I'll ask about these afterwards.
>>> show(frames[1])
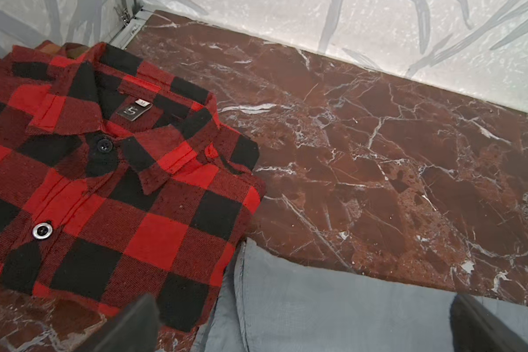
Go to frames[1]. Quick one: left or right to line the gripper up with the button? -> left
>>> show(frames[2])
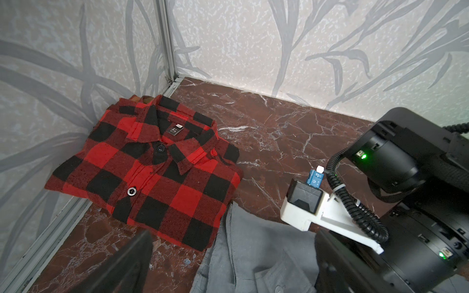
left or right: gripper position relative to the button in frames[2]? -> right
